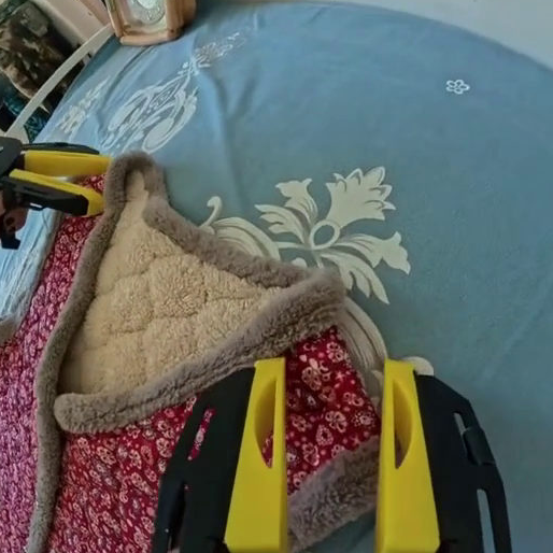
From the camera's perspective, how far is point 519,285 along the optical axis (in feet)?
0.461

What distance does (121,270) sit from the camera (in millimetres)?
240

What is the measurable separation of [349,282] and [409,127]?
0.133m

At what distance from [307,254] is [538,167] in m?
0.176

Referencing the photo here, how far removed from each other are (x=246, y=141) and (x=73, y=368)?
0.800 ft

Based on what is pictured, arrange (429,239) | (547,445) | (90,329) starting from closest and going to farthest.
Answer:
(547,445)
(429,239)
(90,329)

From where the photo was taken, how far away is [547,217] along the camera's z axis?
14.7 cm

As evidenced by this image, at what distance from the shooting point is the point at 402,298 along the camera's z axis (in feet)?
0.540

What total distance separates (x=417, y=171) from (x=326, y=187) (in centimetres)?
6.3

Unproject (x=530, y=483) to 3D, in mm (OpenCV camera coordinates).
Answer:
(136, 102, 96)

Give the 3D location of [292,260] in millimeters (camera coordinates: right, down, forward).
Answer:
(10, -10, 202)

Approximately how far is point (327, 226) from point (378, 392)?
0.363 feet

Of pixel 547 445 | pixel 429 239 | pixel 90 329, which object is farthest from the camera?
pixel 90 329

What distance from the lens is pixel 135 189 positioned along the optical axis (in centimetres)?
27.6

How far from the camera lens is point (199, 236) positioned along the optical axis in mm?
215

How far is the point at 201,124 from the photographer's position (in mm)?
305

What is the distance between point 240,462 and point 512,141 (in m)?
0.258

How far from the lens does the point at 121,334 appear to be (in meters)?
0.220

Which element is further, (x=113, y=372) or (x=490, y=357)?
(x=113, y=372)

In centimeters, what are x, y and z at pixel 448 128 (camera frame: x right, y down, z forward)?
(11.8, -11.9, 19.7)

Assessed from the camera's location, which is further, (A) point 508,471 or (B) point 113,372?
(B) point 113,372

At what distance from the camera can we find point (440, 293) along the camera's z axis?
0.157 metres

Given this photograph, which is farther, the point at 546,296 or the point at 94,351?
the point at 94,351
